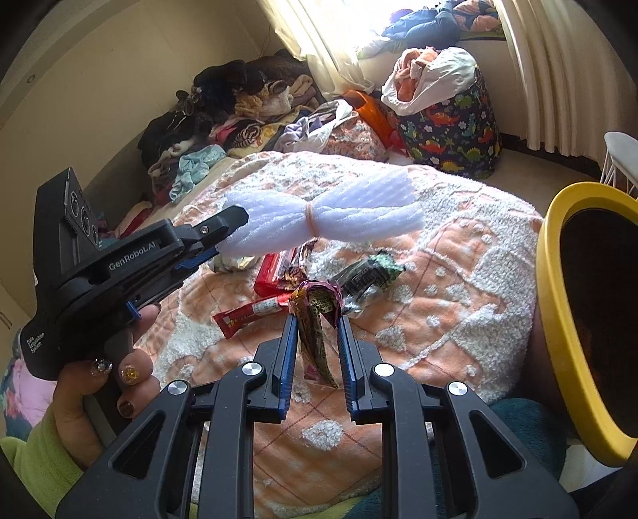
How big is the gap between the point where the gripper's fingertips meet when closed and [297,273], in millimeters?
128

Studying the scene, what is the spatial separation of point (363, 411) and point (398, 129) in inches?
52.00

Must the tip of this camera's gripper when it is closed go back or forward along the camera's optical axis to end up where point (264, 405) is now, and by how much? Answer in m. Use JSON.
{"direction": "back", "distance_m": 0.063}

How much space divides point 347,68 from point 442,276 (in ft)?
5.462

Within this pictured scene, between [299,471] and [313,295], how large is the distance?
0.151 meters

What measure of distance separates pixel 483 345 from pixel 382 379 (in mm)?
137

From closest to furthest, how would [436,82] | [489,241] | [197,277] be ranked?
[489,241] < [197,277] < [436,82]

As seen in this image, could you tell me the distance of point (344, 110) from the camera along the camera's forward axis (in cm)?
122.5

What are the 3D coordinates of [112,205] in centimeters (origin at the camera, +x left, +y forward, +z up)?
(179.2, 153.1, 49.7)

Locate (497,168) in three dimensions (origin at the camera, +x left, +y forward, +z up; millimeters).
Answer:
(-894, 907, 467)

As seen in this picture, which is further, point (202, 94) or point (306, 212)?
point (202, 94)

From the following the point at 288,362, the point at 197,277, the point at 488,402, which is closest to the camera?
the point at 288,362

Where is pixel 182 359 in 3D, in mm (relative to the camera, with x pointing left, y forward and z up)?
(166, 251, -119)

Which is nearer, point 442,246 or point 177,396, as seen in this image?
point 177,396

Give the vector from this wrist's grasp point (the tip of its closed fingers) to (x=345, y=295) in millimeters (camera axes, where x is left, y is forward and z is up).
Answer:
(-23, 79, 8)

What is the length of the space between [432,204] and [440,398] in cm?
23.8

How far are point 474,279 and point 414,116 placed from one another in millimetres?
997

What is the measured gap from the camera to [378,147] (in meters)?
1.348

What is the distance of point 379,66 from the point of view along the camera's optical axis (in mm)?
1184

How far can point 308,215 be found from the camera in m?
0.172

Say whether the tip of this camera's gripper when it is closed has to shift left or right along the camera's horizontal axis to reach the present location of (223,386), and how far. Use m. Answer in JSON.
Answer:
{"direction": "left", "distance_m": 0.031}

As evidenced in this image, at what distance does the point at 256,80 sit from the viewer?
4.152 ft

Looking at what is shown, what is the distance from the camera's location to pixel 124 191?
1.569 metres

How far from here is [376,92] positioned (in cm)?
135.3

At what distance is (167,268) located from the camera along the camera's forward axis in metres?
0.115

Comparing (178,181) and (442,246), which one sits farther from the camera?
(178,181)

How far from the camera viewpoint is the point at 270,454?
152 millimetres
